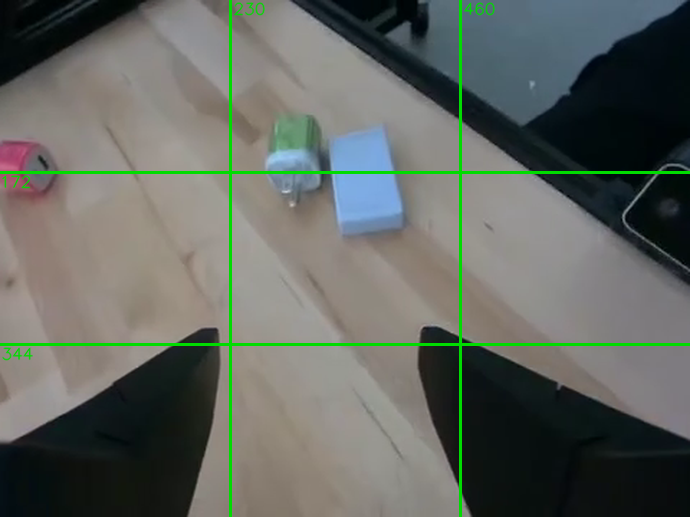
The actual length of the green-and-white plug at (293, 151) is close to 5.1 centimeters.
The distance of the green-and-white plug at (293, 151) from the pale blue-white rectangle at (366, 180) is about 4.1 centimeters.
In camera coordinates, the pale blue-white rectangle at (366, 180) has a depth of 24.8 centimeters.
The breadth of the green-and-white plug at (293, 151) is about 3.0 centimeters.
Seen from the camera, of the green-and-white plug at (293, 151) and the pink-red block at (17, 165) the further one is the pink-red block.
